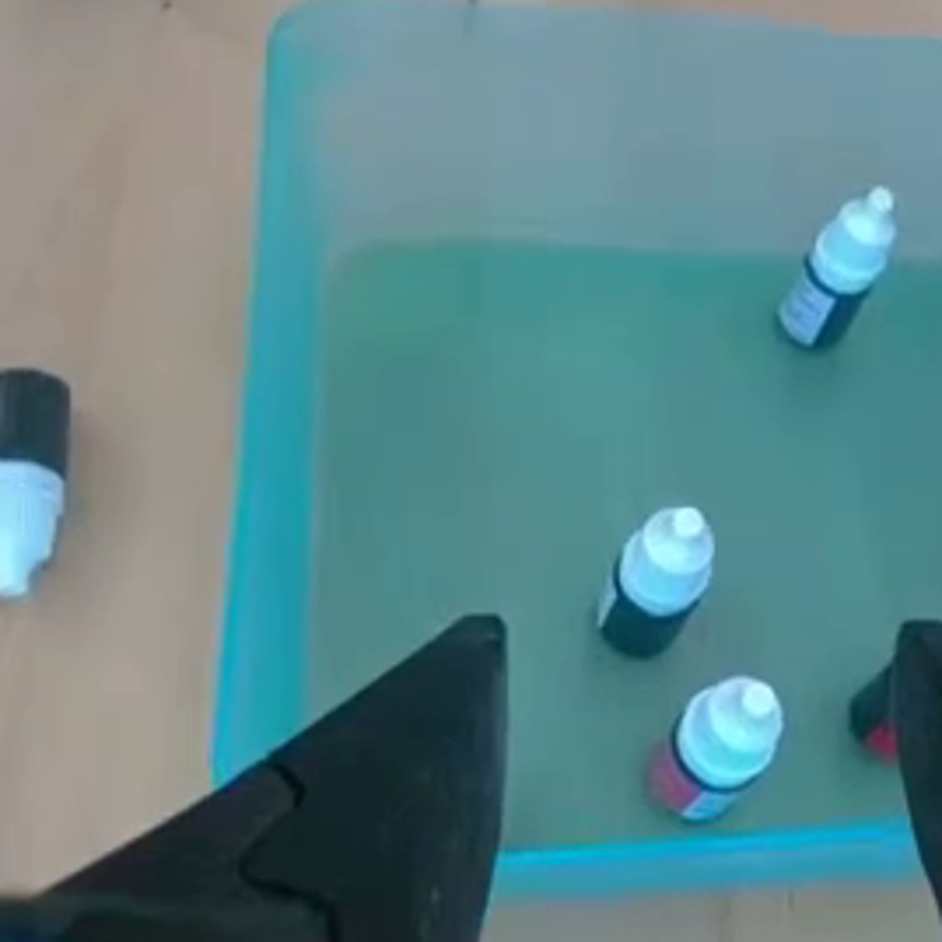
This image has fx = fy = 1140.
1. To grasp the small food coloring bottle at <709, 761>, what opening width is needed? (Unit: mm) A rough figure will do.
The physical width of the small food coloring bottle at <709, 761> comes out to 17 mm.
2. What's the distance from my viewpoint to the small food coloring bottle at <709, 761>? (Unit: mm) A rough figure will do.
The camera depth at the small food coloring bottle at <709, 761> is 208 mm.
